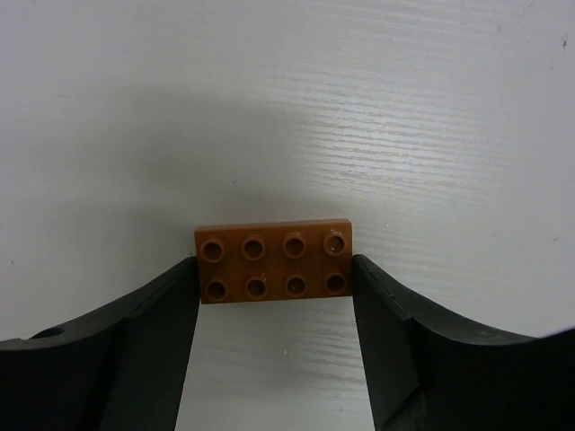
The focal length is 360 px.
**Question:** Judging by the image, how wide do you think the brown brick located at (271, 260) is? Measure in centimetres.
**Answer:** Around 3.1 cm, I'd say.

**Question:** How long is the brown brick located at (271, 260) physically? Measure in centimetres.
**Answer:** I'd say 6.1 cm.

